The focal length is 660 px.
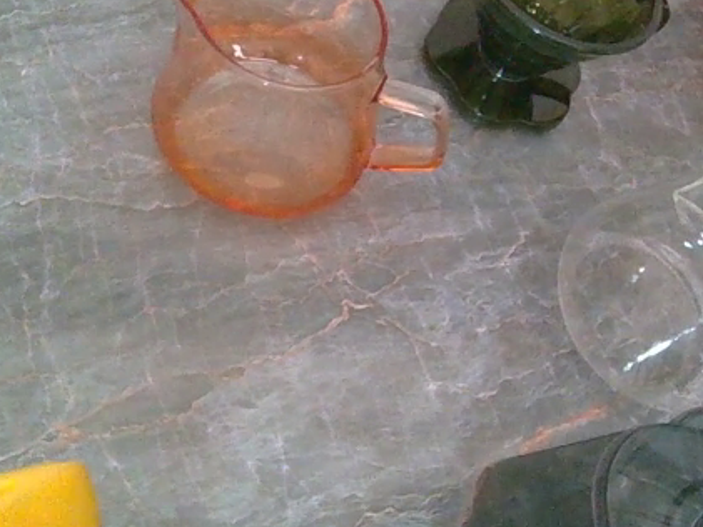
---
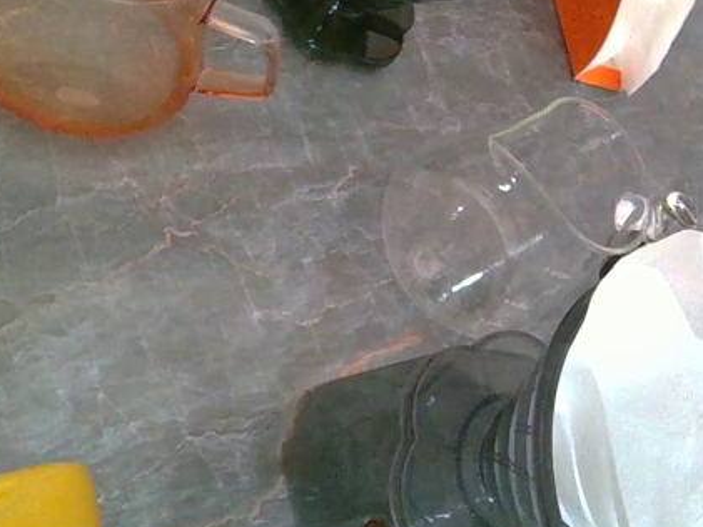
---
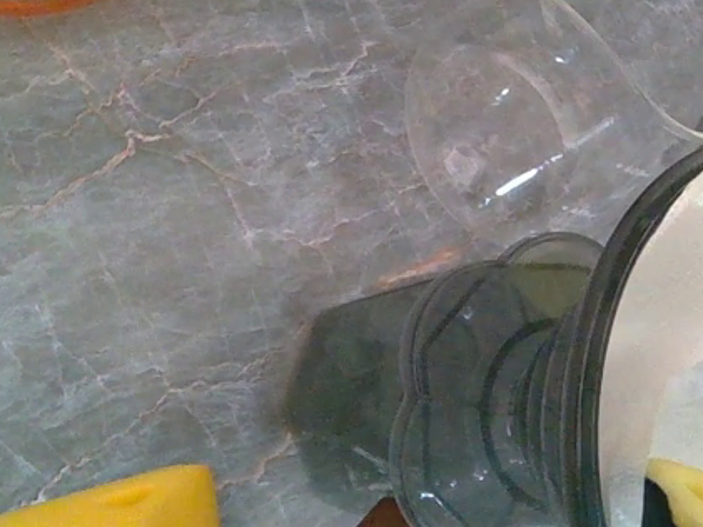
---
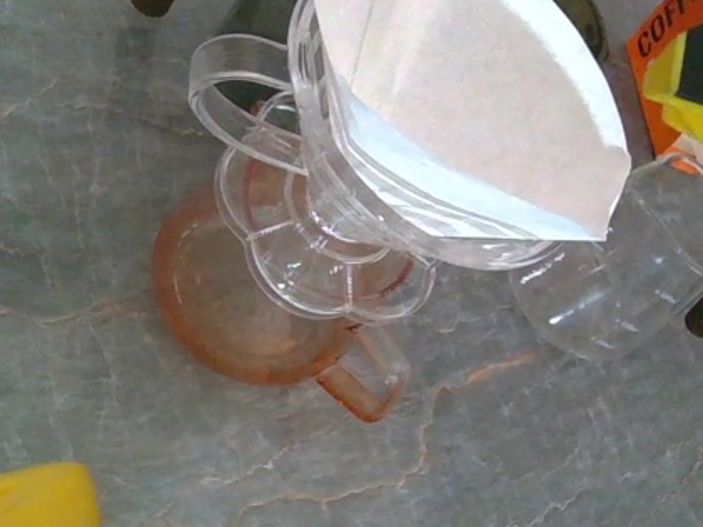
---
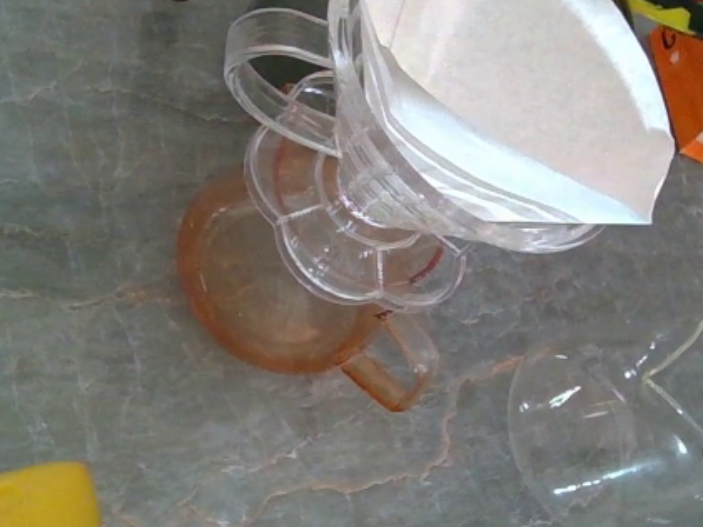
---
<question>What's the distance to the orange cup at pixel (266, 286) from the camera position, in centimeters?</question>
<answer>31.1 cm.</answer>
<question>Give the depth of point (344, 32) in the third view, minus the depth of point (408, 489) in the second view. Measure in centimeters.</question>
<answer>6.7 cm.</answer>
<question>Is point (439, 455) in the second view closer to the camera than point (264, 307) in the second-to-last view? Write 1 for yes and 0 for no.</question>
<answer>1</answer>
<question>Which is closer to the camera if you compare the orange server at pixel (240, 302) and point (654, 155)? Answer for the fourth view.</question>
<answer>The orange server at pixel (240, 302).</answer>
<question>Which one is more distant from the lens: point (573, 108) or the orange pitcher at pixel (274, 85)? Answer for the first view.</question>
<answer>Point (573, 108).</answer>
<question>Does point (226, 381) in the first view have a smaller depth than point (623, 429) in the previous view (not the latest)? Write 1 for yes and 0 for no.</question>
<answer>1</answer>
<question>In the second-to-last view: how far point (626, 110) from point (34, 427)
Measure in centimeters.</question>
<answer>49.6 cm.</answer>
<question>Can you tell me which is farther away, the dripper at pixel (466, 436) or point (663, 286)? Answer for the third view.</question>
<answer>The dripper at pixel (466, 436).</answer>
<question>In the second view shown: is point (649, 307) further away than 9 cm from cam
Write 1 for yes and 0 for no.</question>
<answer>1</answer>
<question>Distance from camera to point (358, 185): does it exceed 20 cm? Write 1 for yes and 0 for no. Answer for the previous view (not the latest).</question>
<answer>0</answer>
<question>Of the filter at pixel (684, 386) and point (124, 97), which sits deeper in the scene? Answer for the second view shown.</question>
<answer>Point (124, 97).</answer>
